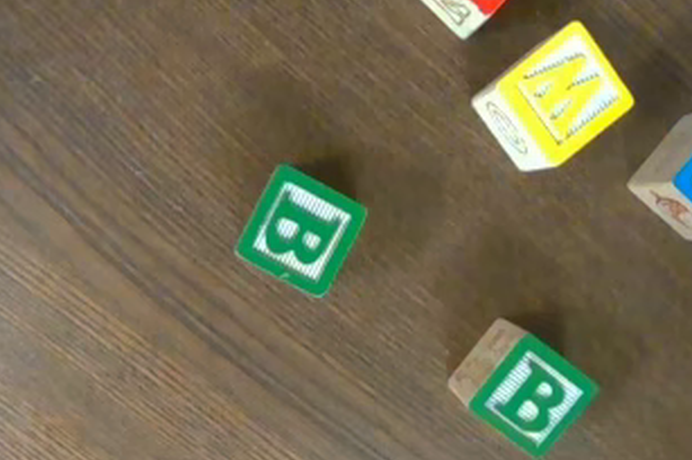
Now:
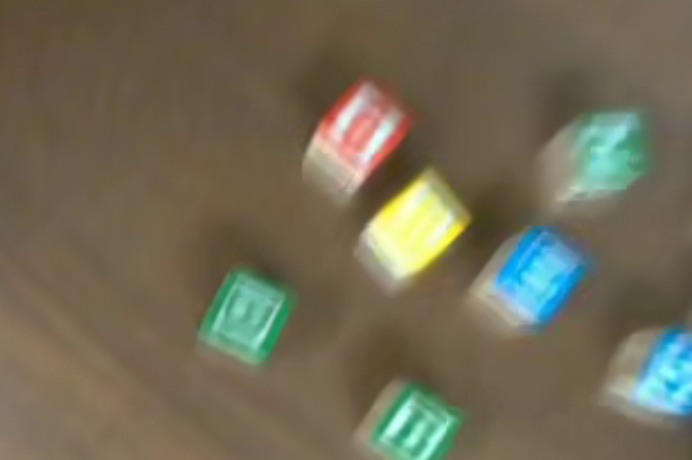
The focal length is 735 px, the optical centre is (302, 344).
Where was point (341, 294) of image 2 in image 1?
[439, 189]
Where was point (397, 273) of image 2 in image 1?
[523, 163]
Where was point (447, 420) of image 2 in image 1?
[578, 386]
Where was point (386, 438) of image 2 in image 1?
[493, 405]
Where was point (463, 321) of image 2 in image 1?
[615, 224]
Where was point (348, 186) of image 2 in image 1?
[461, 23]
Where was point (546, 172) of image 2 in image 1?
out of view
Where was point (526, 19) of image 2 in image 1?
out of view
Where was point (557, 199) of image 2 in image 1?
out of view
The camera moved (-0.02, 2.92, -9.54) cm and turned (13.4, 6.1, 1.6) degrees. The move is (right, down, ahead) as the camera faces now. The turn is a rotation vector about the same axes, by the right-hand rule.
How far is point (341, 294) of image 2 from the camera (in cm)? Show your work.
Same point in image 1: (439, 189)
Lens distortion: small
Without the rotation = (439, 189) rotated by (-13.4, -6.1, -1.6) degrees = (355, 362)
Parallax in y = 362 - 294 = 68 px
Pixels from centre = 362 - 344 = 18 px
Depth = (focal length * move down - pixels from centre * move ahead) / parallax = (735 * 2.92 - 18 * (-9.54)) / 68 = (2146.2 - (-171.72)) / 68 = 2317.92 / 68 = 34.1 cm
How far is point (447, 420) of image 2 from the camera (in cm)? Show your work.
Same point in image 1: (578, 386)
Lens distortion: small
Without the rotation = (578, 386) rotated by (-13.4, -6.1, -1.6) degrees = (504, 553)
Parallax in y = 553 - 420 = 133 px
Pixels from centre = 553 - 344 = 209 px
Depth = (focal length * move down - pixels from centre * move ahead) / parallax = (735 * 2.92 - 209 * (-9.54)) / 133 = (2146.2 - (-1993.86)) / 133 = 4140.06 / 133 = 31.1 cm
